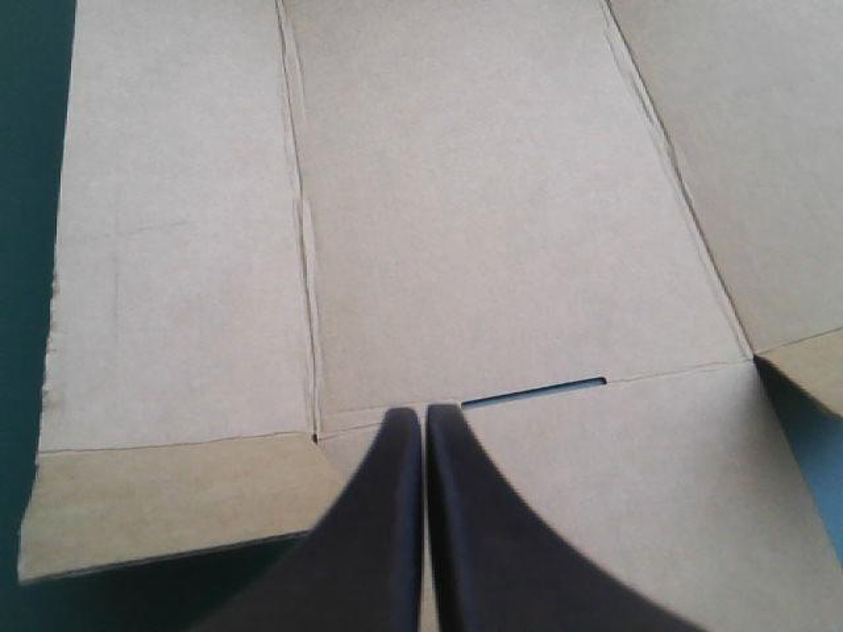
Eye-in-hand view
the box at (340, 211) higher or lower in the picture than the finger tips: higher
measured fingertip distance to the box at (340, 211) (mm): 187
